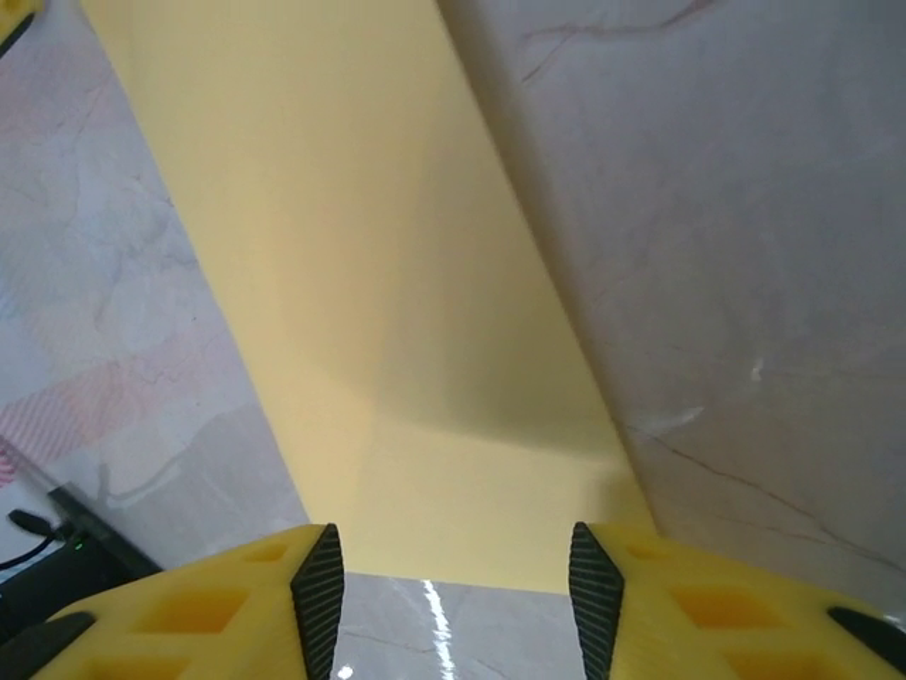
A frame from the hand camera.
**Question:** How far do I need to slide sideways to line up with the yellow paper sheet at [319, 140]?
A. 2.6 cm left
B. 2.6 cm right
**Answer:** A

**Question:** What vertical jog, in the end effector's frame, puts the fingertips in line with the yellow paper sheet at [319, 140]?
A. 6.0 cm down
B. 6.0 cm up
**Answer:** B

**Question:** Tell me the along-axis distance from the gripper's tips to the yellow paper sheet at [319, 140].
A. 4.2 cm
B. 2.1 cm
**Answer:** A

